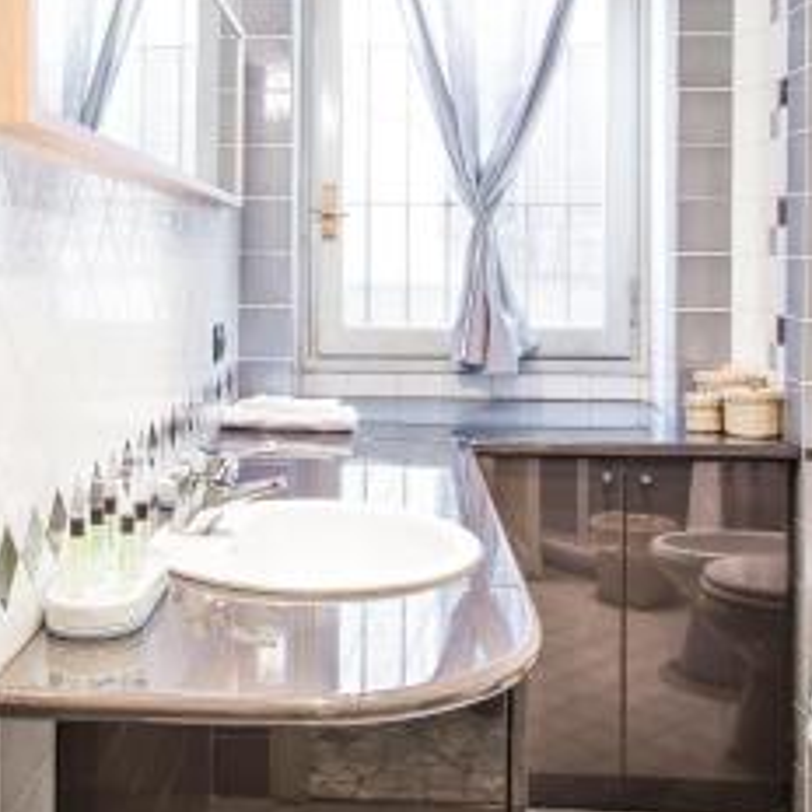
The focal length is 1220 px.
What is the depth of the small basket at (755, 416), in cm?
287.5
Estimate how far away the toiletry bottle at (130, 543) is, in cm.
150.5
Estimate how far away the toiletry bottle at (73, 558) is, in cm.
146.1
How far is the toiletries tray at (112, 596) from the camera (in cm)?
142.3
